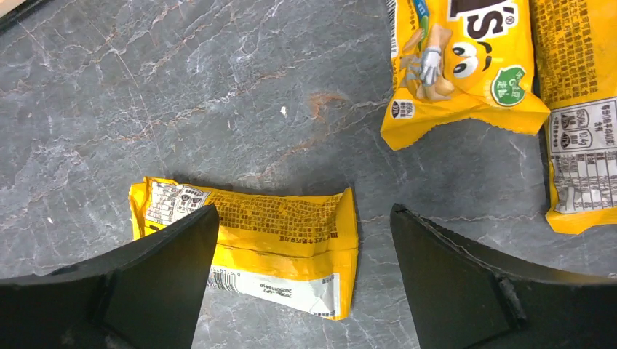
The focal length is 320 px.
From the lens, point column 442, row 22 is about 12 cm away.
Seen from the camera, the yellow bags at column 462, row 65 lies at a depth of 12 cm.
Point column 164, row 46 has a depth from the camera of 18 cm.
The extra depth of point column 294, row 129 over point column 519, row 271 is 9 cm.
